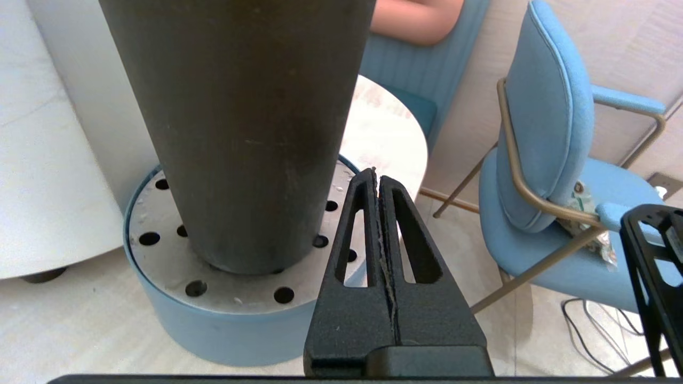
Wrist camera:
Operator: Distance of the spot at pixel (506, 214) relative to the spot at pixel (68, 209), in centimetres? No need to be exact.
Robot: 73 cm.
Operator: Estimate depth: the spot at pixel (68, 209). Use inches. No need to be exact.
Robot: 6 in.
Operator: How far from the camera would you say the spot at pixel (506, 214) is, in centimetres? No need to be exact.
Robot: 72 cm.
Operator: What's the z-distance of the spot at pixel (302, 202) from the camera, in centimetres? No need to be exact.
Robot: 13 cm.
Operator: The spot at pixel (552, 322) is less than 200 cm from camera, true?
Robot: Yes.
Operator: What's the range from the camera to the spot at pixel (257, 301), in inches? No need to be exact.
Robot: 5 in.
